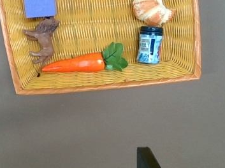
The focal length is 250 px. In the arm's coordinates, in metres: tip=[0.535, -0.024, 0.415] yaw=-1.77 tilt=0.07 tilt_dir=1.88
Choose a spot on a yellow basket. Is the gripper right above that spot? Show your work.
Yellow basket: at (7, 23)
Where the gripper would land: (86, 63)
Offset right in the picture ≈ -0.159 m
Offset up in the picture ≈ 0.088 m
Picture right, in the arm's axes = (cos(yaw), sin(yaw)) = (cos(-1.77), sin(-1.77)) = (-0.198, -0.980)
Picture up, in the arm's axes = (-sin(yaw), cos(yaw)) = (0.980, -0.198)
Move = offset right · picture right + offset up · picture up = -0.159 · (-0.198, -0.980) + 0.088 · (0.980, -0.198) = (0.118, 0.138) m
Target = tip + move = (0.535, -0.024) + (0.118, 0.138) = (0.653, 0.114) m
Distance to move = √(0.118² + 0.138²) = 0.182 m
Lined up (within 0.02 m)? 0.182 ≥ 0.02, so no
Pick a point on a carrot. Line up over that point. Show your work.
Carrot: at (74, 63)
Where the gripper would land: (86, 63)
Offset right in the picture ≈ -0.025 m
Offset up in the picture ≈ -0.001 m
Picture right, in the arm's axes = (cos(yaw), sin(yaw)) = (cos(-1.77), sin(-1.77)) = (-0.198, -0.980)
Picture up, in the arm's axes = (-sin(yaw), cos(yaw)) = (0.980, -0.198)
Move = offset right · picture right + offset up · picture up = -0.025 · (-0.198, -0.980) + (-0.001) · (0.980, -0.198) = (0.004, 0.025) m
Target = tip + move = (0.535, -0.024) + (0.004, 0.025) = (0.539, 0.001) m
Distance to move = √(0.004² + 0.025²) = 0.025 m
Lined up already (within 0.02 m)? 0.025 ≥ 0.02, so no
